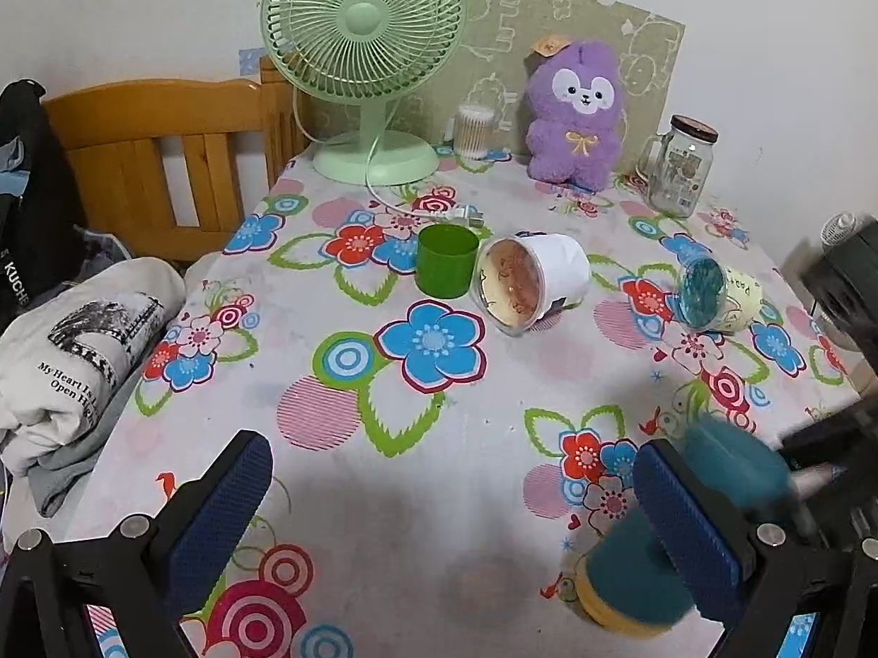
Operator: If you sort the green fan and the purple plush by x ascending, which is at index 0, the purple plush or the green fan?
Robot: the green fan
Operator: In a depth map coloured red for near and blue for far, would the green fan be redder than the purple plush?
Robot: yes
Operator: In a mirror-image copy of this picture, where would the green fan be relative to the purple plush: right or left?
Robot: right
Operator: A helper must lay a rope straight from the camera to one object. Which requires the shortest rope, the purple plush or the green fan?
Robot: the green fan
